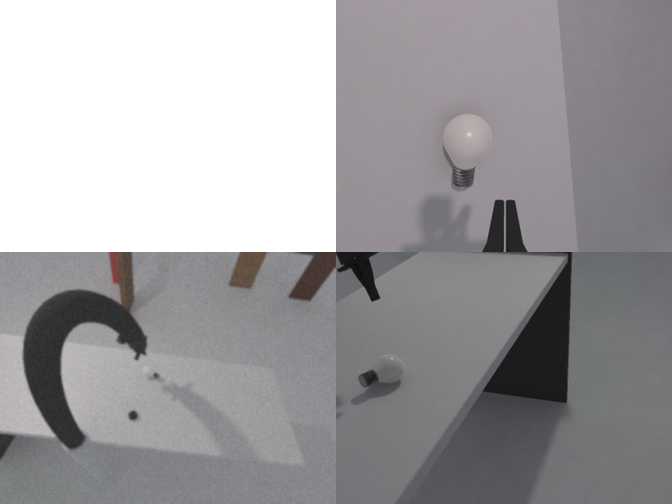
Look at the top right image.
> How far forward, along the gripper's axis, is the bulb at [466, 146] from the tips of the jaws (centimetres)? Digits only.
9.5
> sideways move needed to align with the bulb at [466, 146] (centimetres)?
3.9 to the left
